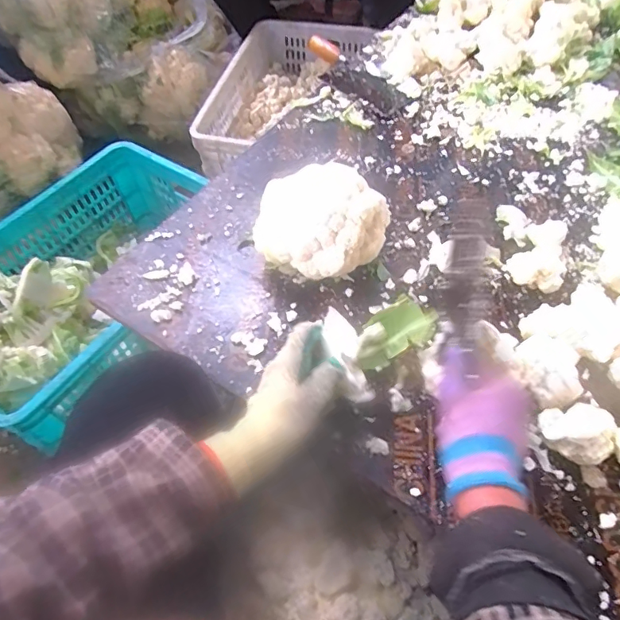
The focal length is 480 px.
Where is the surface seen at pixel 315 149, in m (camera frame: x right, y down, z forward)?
(0.009, -0.270, 0.807)

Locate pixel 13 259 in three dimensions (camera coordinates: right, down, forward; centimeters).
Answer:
(-57.6, -9.8, 93.7)

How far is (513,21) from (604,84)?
0.221 m

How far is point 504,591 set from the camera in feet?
1.022

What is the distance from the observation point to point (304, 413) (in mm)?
429

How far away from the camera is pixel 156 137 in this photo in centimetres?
141.4

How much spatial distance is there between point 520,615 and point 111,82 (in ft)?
4.561

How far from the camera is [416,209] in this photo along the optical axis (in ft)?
2.357

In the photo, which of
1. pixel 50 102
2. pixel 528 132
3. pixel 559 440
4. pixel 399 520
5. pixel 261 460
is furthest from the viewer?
pixel 50 102

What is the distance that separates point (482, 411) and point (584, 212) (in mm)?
464

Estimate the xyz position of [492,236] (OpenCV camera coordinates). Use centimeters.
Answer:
(25.9, -10.4, 68.3)

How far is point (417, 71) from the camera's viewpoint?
892 millimetres

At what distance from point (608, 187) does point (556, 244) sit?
0.195m

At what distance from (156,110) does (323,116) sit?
67.3cm

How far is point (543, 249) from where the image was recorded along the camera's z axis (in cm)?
62.7

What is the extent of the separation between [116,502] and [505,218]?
60.7cm

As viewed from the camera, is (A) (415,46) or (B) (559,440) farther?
(A) (415,46)

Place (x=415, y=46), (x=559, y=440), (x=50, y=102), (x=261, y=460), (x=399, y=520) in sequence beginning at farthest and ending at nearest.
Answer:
(x=50, y=102) > (x=415, y=46) > (x=399, y=520) > (x=559, y=440) > (x=261, y=460)

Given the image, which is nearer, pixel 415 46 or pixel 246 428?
pixel 246 428

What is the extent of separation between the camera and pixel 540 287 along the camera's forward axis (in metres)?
0.612

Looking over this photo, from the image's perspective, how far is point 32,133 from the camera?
1.142m

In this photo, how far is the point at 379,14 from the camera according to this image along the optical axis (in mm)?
1169

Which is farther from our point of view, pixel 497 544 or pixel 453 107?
pixel 453 107
